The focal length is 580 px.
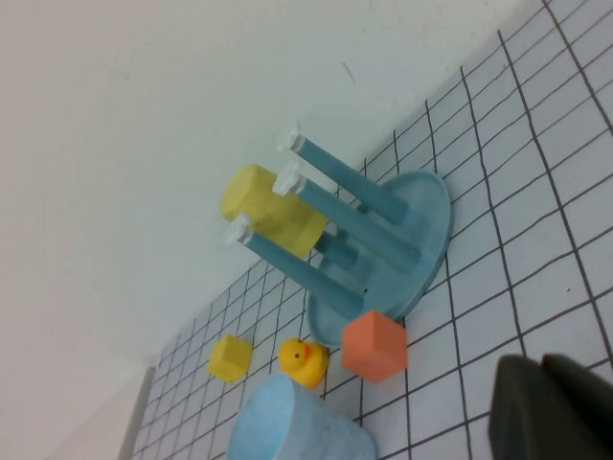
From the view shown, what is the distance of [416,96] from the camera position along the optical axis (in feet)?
1.789

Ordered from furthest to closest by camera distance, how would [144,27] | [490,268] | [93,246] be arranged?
[93,246] > [144,27] > [490,268]

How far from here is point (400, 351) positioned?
0.394 metres

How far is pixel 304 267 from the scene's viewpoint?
17.65 inches

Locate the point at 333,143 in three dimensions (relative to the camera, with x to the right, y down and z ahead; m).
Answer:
(0.036, -0.096, 0.589)

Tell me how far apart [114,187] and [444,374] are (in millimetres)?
447

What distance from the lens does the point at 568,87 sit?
1.297 feet

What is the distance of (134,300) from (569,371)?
2.425ft

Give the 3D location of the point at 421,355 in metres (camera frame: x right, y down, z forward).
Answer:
(0.081, 0.078, 0.384)

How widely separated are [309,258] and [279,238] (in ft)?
0.351

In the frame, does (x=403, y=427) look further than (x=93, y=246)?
No

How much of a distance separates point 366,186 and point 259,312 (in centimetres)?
23.3

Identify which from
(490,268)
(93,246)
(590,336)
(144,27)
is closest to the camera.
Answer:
(590,336)

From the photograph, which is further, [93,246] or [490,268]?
[93,246]

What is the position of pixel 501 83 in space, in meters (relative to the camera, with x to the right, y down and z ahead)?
(0.160, -0.121, 0.460)

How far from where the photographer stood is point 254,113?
57.6cm

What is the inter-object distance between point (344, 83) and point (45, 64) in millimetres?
289

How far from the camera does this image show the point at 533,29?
460 millimetres

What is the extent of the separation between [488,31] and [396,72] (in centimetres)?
8.4

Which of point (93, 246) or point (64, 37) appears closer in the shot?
point (64, 37)

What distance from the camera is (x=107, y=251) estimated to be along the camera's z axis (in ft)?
2.391

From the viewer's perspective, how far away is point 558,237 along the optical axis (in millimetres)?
339

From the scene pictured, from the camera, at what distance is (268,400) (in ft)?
1.276
